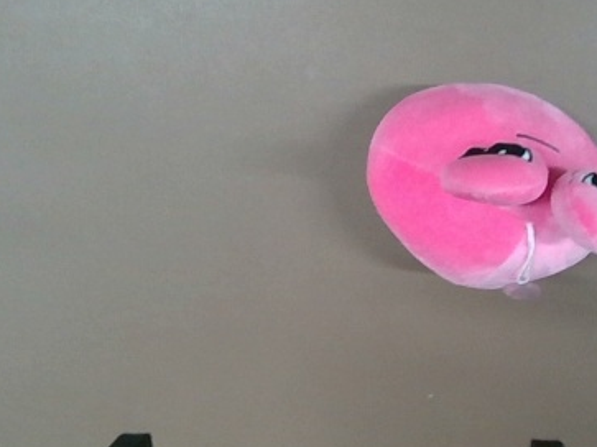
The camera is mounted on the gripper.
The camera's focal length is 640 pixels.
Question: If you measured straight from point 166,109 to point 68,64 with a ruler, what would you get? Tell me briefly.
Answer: About 3.6 in, straight-line.

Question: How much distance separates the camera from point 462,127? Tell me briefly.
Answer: Its depth is about 17.0 in.

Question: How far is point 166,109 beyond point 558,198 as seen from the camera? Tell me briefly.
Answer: 7.8 in, approximately.

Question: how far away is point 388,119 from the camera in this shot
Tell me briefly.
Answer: About 18.8 in.

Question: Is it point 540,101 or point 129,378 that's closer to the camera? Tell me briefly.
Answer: Point 540,101 is closer.

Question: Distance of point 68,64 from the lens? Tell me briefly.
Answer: Looks like 22.7 in.

